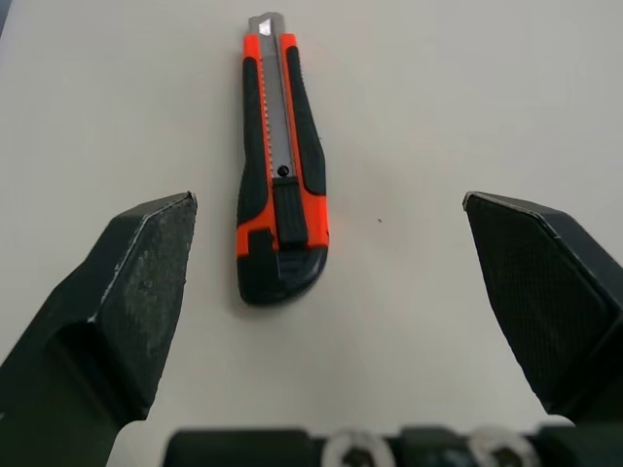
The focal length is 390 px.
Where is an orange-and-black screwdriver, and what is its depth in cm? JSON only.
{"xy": [282, 231], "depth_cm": 16.5}
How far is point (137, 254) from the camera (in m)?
0.064
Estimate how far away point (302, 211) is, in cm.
17.0
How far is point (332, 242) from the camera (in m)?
0.169
